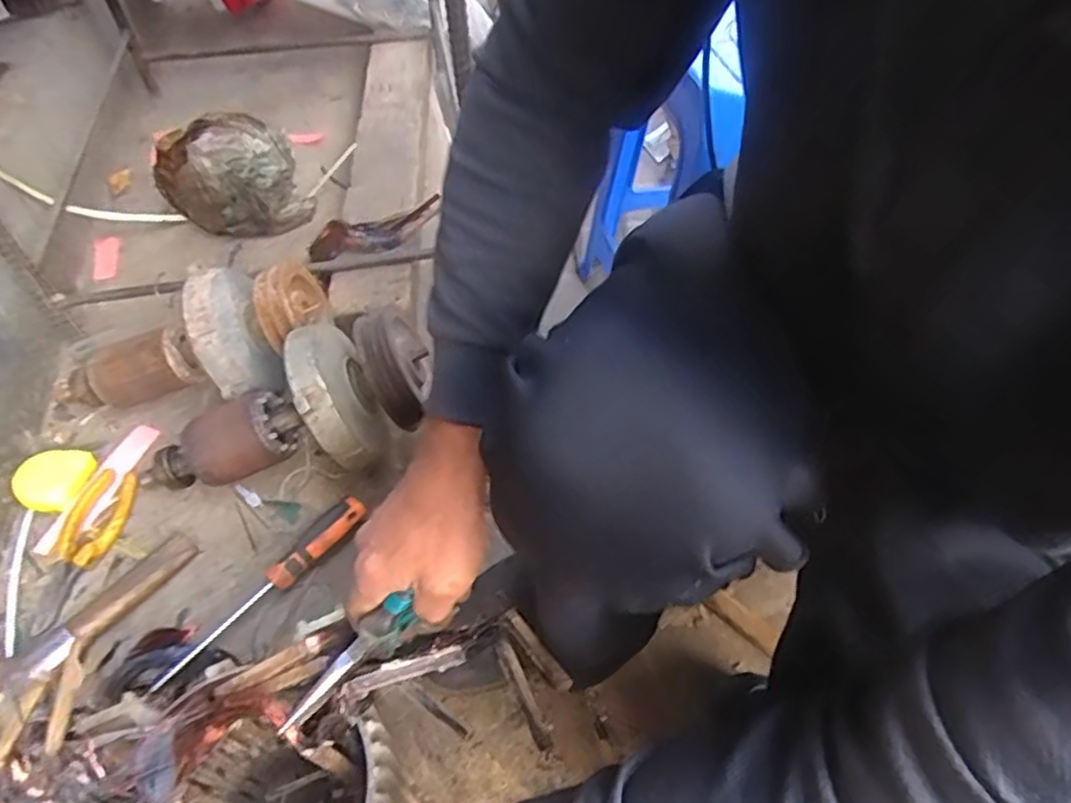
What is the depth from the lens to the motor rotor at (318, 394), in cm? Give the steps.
Opposite edges: (185, 488), (391, 307)
True span across the line of sight ≈ 26.5 cm
Span in the image = sqrt((391 - 185)^2 + (488 - 307)^2) = 274 px
Focal length ≈ 690 px
Depth = focal length * true span / span in the image = 690 * 26.5 / 274 = 66.7 cm
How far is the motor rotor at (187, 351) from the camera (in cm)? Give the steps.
Opposite edges: (55, 399), (328, 301)
True span across the line of sight ≈ 31.3 cm
Span in the image = sqrt((328 - 55)^2 + (399 - 301)^2) = 290 px
Depth = focal length * true span / span in the image = 690 * 31.3 / 290 = 74.5 cm
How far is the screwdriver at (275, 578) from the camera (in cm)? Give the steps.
Opposite edges: (153, 693), (360, 501)
True span across the line of sight ≈ 25.8 cm
Span in the image = sqrt((360 - 153)^2 + (693 - 501)^2) = 282 px
Depth = focal length * true span / span in the image = 690 * 25.8 / 282 = 63.1 cm
